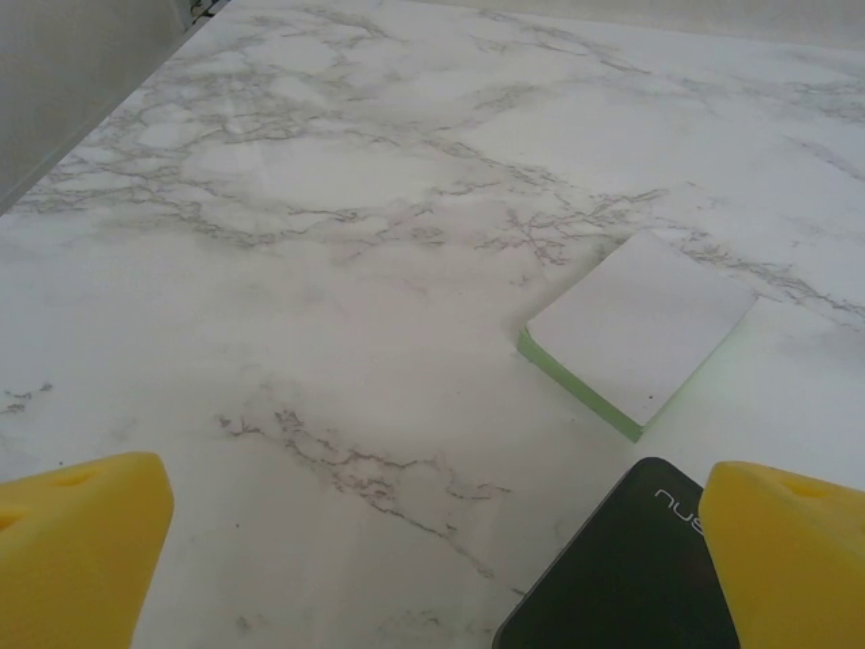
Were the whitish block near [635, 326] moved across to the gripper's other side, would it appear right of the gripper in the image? no
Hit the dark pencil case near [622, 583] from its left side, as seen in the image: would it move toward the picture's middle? no
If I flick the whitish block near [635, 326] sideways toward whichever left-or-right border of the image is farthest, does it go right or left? left
